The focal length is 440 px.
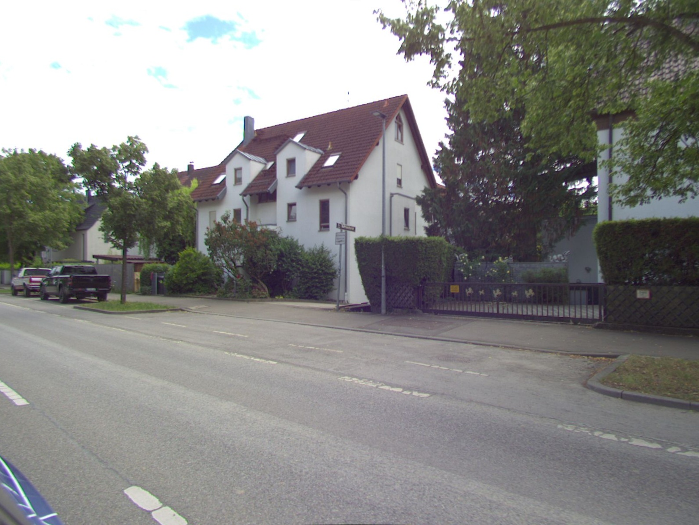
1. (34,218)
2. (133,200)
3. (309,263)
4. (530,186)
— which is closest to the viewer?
(133,200)

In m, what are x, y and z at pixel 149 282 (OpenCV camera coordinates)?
(-11.81, 1.17, 26.02)

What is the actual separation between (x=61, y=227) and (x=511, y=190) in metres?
34.8

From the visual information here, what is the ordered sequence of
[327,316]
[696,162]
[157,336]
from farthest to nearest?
[327,316] → [157,336] → [696,162]

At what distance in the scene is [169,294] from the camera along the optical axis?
2422 cm

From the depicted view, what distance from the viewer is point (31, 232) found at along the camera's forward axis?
35208 mm

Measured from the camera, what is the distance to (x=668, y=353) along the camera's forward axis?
715 centimetres

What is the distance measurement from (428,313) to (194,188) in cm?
2454

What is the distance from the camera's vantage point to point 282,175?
80.5 ft

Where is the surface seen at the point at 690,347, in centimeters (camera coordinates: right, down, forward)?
(605, 146, 762)

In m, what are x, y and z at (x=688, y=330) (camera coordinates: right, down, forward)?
(6.75, 1.32, 8.55)

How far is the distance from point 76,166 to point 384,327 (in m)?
13.8

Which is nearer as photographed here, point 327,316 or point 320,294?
point 327,316

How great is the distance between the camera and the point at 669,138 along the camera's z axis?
8.04 metres

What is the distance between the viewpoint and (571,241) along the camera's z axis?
64.7ft

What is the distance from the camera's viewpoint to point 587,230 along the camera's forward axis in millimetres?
19289

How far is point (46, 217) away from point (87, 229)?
2029 centimetres

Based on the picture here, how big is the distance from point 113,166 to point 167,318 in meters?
6.87

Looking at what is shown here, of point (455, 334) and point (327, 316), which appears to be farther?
point (327, 316)

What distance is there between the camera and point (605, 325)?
955 centimetres

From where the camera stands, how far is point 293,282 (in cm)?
2409

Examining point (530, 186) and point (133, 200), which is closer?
point (133, 200)

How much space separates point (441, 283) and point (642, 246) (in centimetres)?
517
